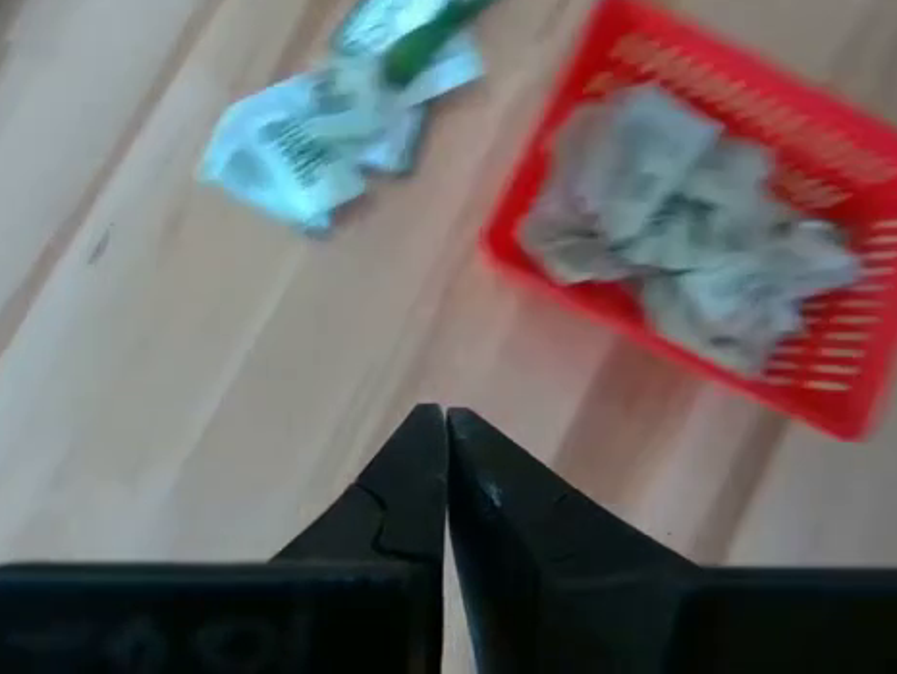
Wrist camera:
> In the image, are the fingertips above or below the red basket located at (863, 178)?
Below.
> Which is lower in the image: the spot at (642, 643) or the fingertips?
The spot at (642, 643).
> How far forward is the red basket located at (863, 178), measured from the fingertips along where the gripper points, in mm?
159 mm.
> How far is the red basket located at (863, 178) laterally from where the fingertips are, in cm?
18 cm to the right.
